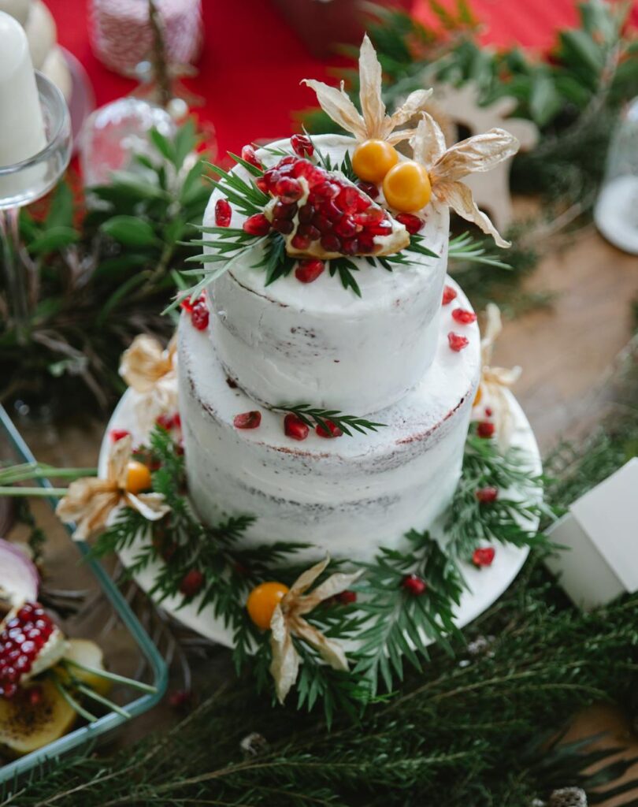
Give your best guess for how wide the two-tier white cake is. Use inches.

I'd say 5.2 in.

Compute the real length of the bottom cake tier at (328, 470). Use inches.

Somewhere around 5.0 in.

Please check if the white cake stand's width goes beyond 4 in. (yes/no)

Yes

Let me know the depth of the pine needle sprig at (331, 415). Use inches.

27.6 in from the camera.

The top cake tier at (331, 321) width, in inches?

3.8 in

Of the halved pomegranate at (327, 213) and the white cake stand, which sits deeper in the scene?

The white cake stand is farther.

